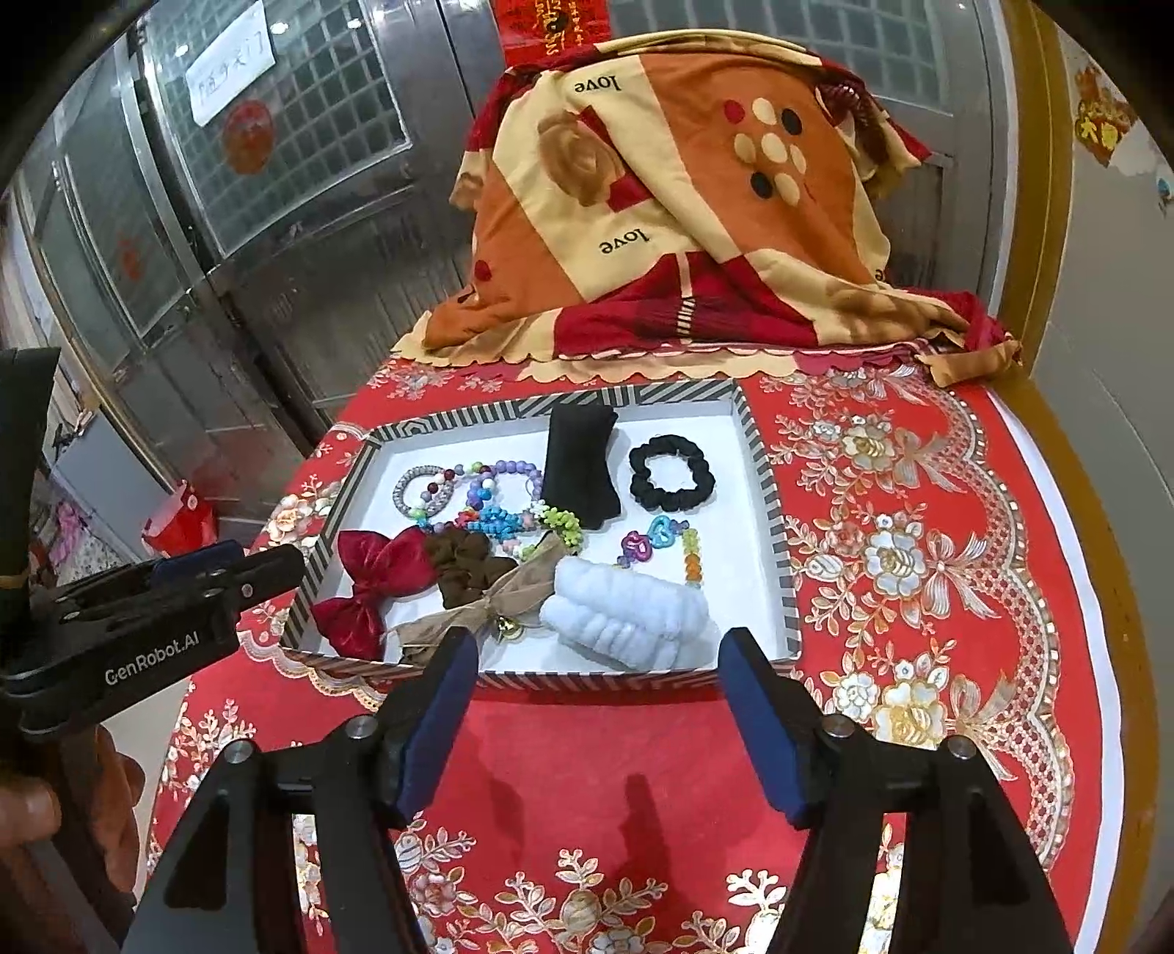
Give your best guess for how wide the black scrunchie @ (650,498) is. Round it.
About 0.05 meters.
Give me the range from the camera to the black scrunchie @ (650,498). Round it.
About 0.30 meters.
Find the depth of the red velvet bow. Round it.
About 0.30 meters.
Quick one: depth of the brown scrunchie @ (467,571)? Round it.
About 0.28 meters.
